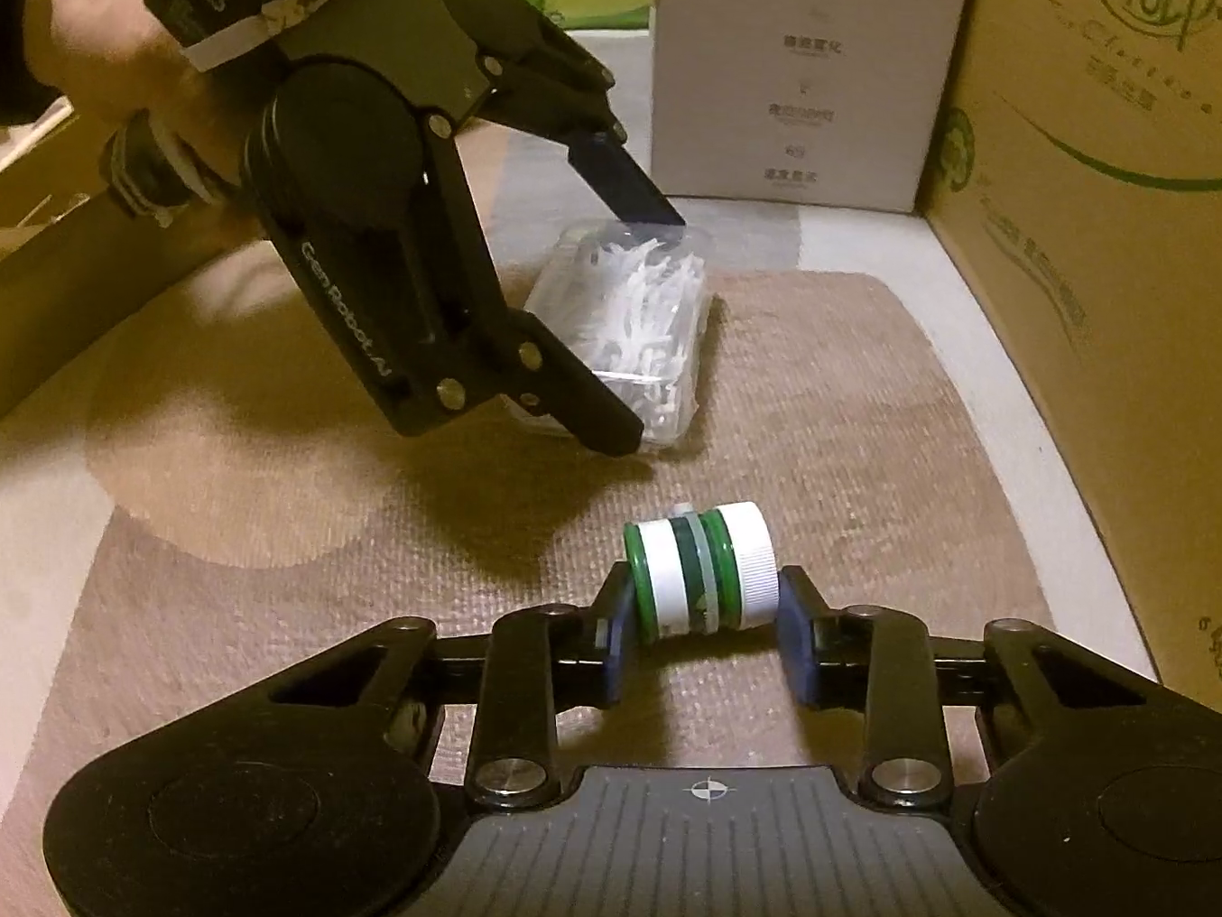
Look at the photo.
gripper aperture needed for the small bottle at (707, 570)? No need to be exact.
3 centimeters
